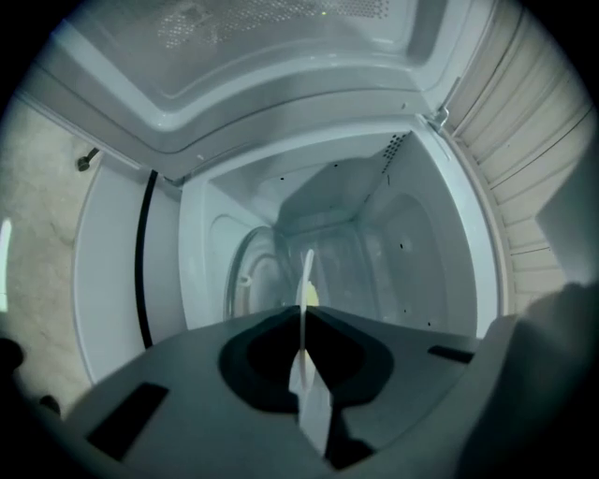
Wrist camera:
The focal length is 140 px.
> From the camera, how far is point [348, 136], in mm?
Looks like 84 mm.
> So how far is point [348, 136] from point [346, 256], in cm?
Roughly 24.5 cm in a straight line.
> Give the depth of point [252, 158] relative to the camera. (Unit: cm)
About 9.2 cm.
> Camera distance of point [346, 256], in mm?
Its depth is about 291 mm.
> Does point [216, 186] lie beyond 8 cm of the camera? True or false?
True
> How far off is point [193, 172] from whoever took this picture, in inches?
Maybe 3.5 in.
